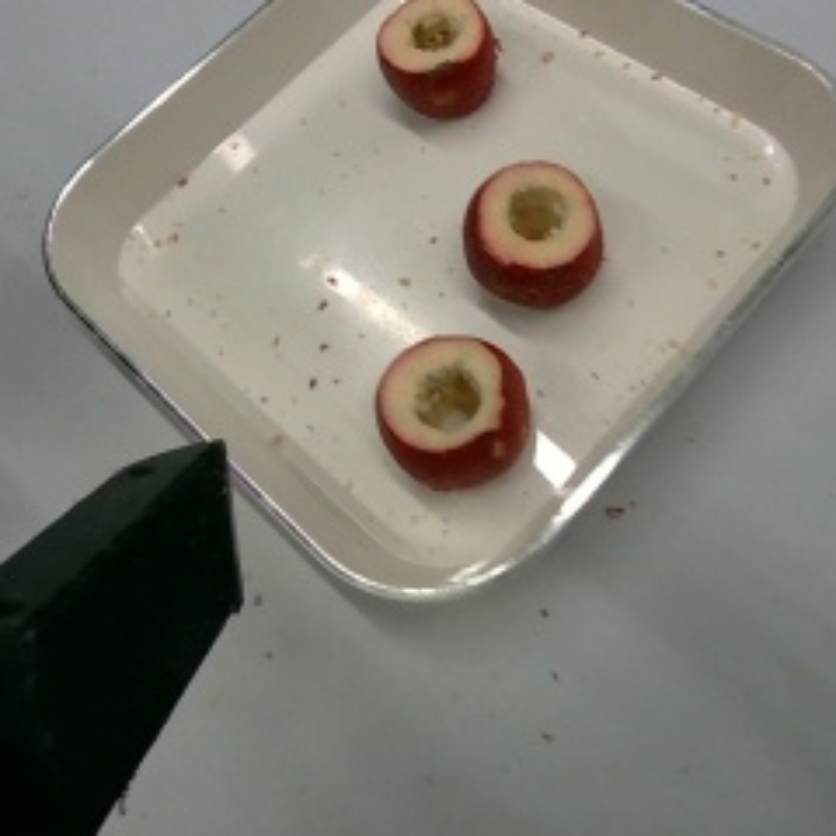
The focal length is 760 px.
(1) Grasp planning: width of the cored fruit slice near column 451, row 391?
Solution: About 2.9cm
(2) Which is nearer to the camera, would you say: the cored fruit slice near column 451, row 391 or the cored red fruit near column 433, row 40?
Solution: The cored fruit slice
